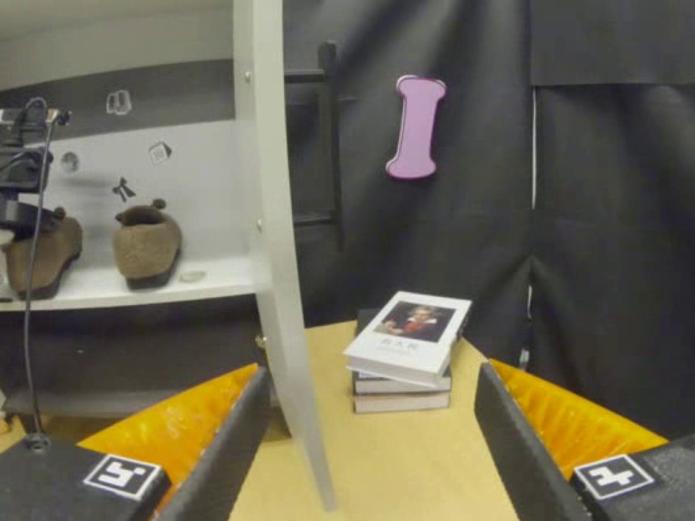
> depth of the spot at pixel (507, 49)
935 millimetres
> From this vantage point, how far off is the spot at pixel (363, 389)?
728 millimetres
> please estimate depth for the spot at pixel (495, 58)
945 millimetres
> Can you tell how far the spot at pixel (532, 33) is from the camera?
909 millimetres
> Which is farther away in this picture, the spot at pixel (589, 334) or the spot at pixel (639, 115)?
The spot at pixel (589, 334)
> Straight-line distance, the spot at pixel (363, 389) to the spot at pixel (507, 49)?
1025 millimetres
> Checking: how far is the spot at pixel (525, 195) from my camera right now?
1113 millimetres
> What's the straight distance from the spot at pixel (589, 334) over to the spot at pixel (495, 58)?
917 millimetres
